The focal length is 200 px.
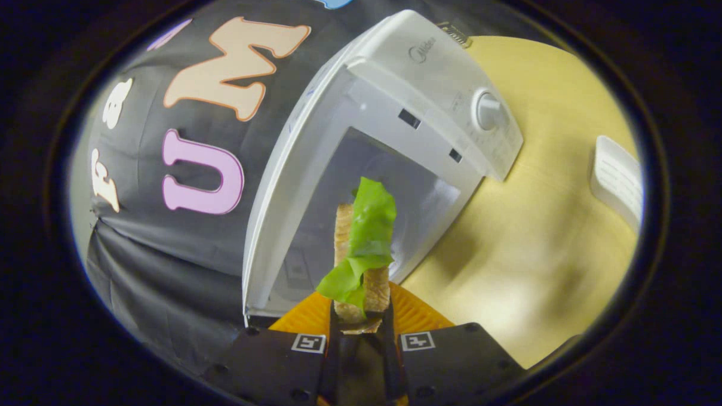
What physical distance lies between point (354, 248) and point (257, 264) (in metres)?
0.11

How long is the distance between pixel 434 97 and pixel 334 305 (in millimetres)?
167

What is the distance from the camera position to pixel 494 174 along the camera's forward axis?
0.640 feet

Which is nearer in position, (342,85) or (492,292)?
(342,85)

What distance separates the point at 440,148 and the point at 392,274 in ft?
0.73

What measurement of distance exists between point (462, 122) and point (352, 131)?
92 millimetres

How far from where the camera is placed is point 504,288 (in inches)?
6.94

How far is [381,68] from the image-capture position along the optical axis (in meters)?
0.09

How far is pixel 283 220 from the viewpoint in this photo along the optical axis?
14.4 centimetres

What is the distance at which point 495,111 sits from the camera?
0.13 meters

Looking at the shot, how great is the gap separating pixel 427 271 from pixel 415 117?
260 mm

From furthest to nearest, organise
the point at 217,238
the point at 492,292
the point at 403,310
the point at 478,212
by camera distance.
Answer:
1. the point at 217,238
2. the point at 478,212
3. the point at 492,292
4. the point at 403,310

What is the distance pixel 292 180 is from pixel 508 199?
0.27m

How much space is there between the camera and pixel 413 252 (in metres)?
0.27

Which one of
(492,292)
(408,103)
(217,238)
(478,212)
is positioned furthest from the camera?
(217,238)

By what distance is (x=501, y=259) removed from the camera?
19.6 cm

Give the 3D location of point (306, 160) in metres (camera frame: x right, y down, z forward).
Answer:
(-0.038, -0.034, 0.126)

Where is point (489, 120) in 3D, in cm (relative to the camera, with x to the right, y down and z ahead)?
(12.4, -8.9, 13.6)

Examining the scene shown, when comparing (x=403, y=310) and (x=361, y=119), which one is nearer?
(x=403, y=310)

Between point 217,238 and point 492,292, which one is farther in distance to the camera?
point 217,238

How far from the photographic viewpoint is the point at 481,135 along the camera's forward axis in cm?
14.4

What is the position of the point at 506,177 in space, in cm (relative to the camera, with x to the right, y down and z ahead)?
(21.5, -4.3, 21.9)

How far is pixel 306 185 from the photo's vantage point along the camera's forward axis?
13.7cm
